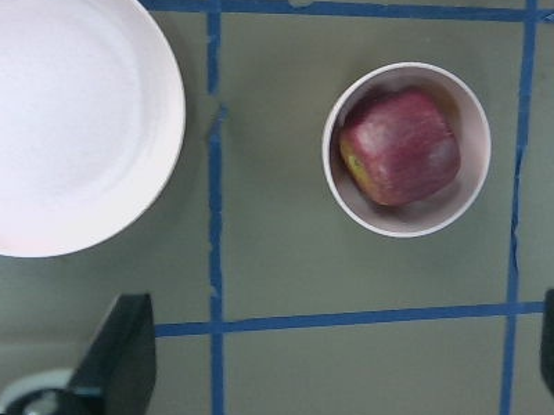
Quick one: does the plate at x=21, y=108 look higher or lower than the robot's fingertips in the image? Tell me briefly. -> In the image, the plate at x=21, y=108 appears higher than the robot's fingertips.
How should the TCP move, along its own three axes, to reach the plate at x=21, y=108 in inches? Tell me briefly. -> Looks like 8.1 inches left, 0.4 inches up and 11.0 inches forward.
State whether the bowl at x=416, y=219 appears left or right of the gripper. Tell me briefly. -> Hmm, right.
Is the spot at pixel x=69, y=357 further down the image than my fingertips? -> Yes.
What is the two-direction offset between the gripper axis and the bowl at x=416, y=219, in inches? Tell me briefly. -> Move the gripper 2.5 inches right and 2.7 inches down.
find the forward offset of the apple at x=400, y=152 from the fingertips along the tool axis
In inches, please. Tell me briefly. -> That'd be 10.7 inches.
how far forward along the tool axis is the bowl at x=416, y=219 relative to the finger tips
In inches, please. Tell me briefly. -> Close to 11.6 inches.
